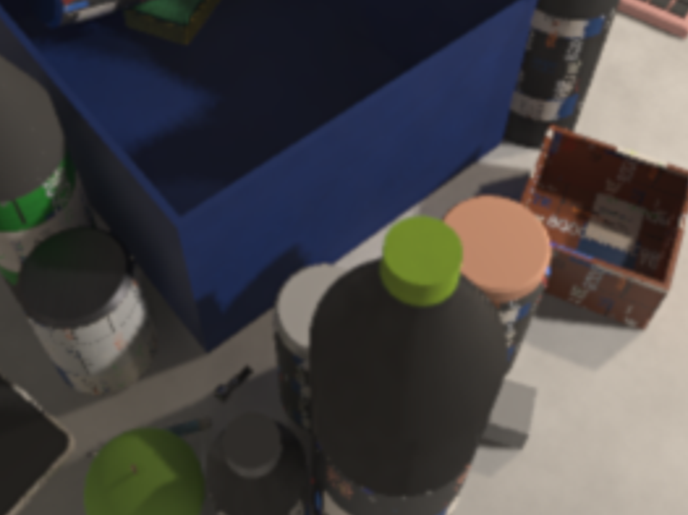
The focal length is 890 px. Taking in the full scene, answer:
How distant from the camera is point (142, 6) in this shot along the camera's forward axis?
0.788m

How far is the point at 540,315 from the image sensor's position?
26.64 inches

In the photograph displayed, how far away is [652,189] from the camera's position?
70.0 centimetres

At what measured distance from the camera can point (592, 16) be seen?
0.623m

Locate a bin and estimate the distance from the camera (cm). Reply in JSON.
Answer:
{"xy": [608, 223], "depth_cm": 71.5}

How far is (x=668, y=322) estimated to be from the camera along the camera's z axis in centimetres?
67.6

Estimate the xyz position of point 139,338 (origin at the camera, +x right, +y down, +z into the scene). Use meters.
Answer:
(-0.138, 0.053, 0.606)

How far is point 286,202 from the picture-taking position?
1.880 feet

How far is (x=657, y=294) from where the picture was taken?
62.9cm

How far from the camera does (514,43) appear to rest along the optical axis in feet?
2.085
